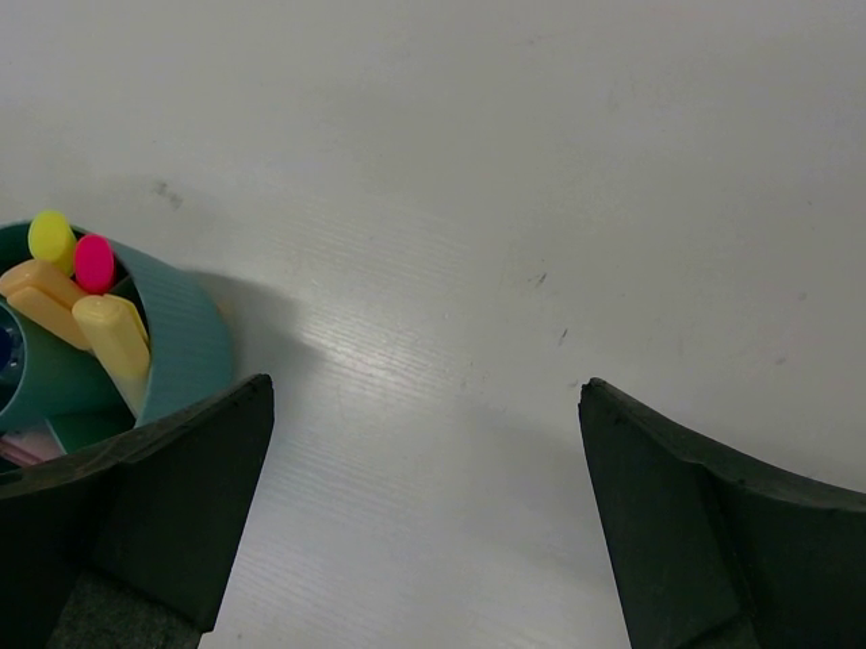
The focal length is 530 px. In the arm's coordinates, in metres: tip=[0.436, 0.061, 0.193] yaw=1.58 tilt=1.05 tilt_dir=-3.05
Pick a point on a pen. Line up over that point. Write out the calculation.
Pen: at (110, 321)
Going straight down, the gripper lands at: (476, 403)
Error right in the picture: about -0.145 m
Error up in the picture: about 0.031 m
Picture right, in the arm's axes = (cos(yaw), sin(yaw)) = (cos(1.58), sin(1.58)) = (-0.009, 1.000)
Picture up, in the arm's axes = (-sin(yaw), cos(yaw)) = (-1.000, -0.009)
Move = error right * picture right + error up * picture up = -0.145 * (-0.009, 1.000) + 0.031 * (-1.000, -0.009) = (-0.030, -0.145) m
Target = tip + move = (0.436, 0.061) + (-0.030, -0.145) = (0.406, -0.084) m
Distance to move = sqrt((-0.030)^2 + (-0.145)^2) = 0.148 m
Lined up before the move (within 0.02 m)? 0.148 >= 0.02, so no
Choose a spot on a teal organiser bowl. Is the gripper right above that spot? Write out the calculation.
Teal organiser bowl: at (191, 338)
Going straight down, the gripper lands at: (476, 403)
Error right in the picture: about -0.147 m
Error up in the picture: about 0.032 m
Picture right, in the arm's axes = (cos(yaw), sin(yaw)) = (cos(1.58), sin(1.58)) = (-0.009, 1.000)
Picture up, in the arm's axes = (-sin(yaw), cos(yaw)) = (-1.000, -0.009)
Move = error right * picture right + error up * picture up = -0.147 * (-0.009, 1.000) + 0.032 * (-1.000, -0.009) = (-0.031, -0.147) m
Target = tip + move = (0.436, 0.061) + (-0.031, -0.147) = (0.405, -0.086) m
Distance to move = sqrt((-0.031)^2 + (-0.147)^2) = 0.150 m
Lined up (within 0.02 m)? 0.150 >= 0.02, so no
